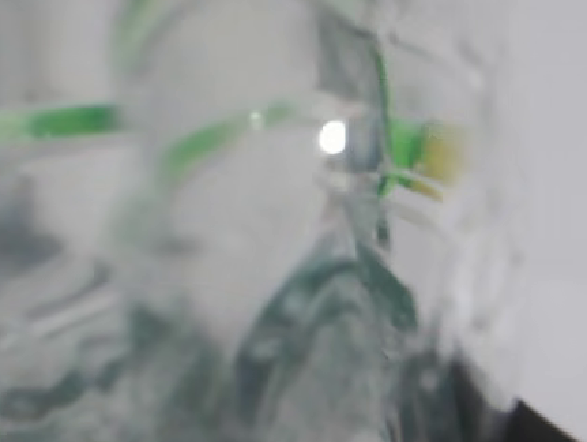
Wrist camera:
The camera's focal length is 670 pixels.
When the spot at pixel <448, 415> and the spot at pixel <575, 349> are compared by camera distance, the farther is the spot at pixel <575, 349>.
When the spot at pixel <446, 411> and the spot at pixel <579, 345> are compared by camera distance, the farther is the spot at pixel <579, 345>.
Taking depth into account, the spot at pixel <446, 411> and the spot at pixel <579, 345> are 391 mm apart.
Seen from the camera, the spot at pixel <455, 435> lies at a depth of 88 mm.
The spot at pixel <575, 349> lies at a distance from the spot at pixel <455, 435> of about 393 mm.
